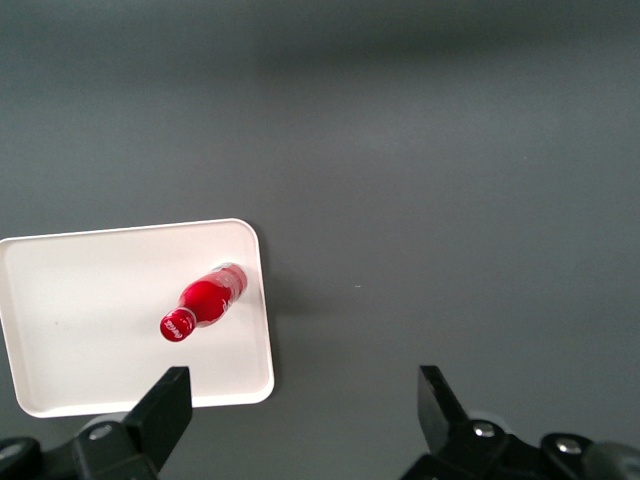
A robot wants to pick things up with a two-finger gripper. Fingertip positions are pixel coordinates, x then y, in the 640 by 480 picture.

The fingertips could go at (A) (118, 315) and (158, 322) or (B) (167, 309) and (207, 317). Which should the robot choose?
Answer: B

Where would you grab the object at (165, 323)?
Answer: [[168, 299], [203, 335]]

